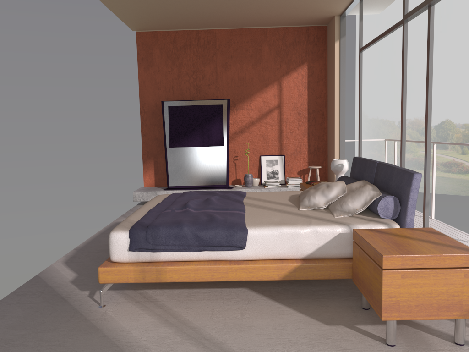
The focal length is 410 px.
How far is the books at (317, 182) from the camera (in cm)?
534.0
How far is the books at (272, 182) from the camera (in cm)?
733.8
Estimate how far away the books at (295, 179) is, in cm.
730.3
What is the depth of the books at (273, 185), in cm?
735.2
